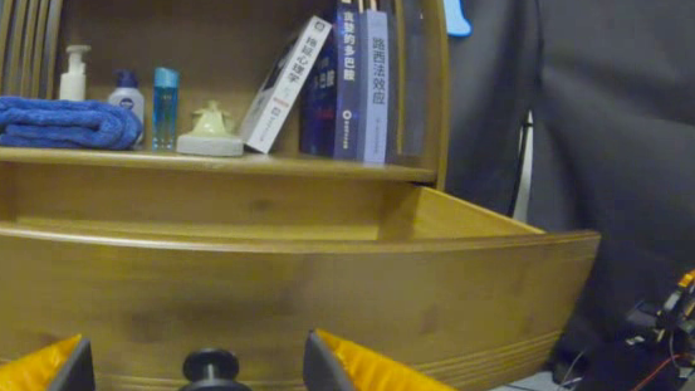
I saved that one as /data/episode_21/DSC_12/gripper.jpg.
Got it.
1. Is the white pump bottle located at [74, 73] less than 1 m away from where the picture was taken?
Yes.
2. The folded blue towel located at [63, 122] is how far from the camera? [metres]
0.351 m.
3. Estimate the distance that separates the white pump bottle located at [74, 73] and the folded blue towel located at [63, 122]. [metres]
0.259 m.
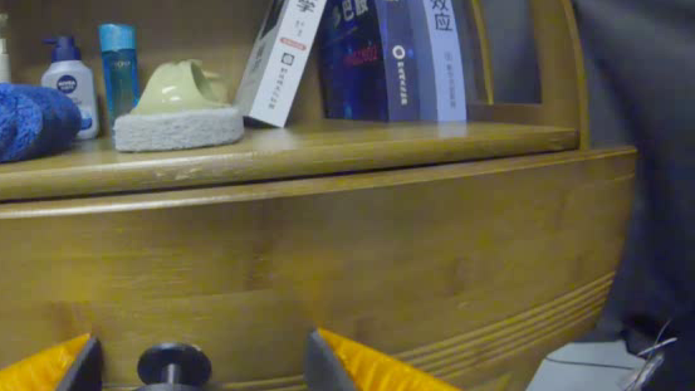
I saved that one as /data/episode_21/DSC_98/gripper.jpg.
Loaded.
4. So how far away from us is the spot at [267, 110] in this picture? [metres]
0.353 m.
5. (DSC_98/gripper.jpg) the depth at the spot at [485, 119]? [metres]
0.352 m.
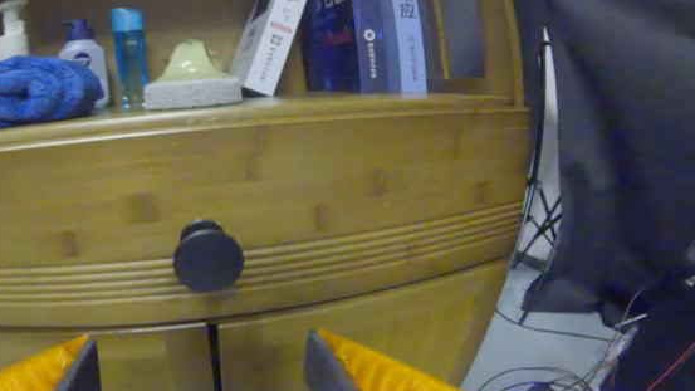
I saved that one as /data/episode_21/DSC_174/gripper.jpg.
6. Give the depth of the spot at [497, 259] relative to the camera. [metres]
0.362 m.
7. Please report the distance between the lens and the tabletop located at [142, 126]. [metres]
0.211 m.
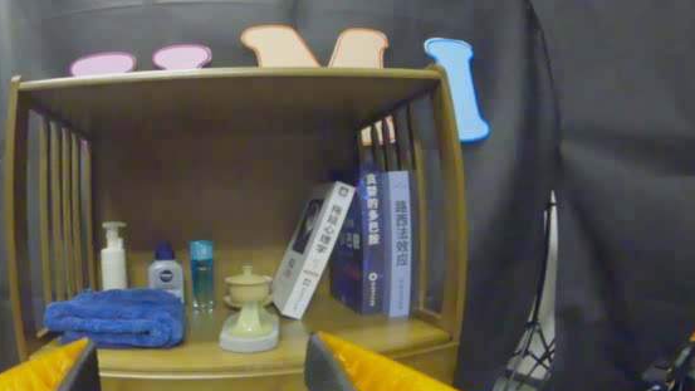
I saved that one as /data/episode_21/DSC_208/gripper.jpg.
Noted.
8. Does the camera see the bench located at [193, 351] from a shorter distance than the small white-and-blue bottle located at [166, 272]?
Yes.
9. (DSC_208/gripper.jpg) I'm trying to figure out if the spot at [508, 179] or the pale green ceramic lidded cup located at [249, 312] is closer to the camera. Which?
The pale green ceramic lidded cup located at [249, 312].
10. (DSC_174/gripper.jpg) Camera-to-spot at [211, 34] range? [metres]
0.533 m.
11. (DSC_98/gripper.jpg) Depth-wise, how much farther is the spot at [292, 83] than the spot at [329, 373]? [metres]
0.231 m.
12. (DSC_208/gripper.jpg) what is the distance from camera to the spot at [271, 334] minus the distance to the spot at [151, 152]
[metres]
-0.240 m.
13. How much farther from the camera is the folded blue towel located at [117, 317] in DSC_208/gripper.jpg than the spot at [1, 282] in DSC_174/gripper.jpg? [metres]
0.241 m.
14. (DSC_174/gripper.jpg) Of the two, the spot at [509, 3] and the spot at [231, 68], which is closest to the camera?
The spot at [509, 3].
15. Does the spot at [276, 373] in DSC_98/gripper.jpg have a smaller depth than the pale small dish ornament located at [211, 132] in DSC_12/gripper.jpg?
Yes.
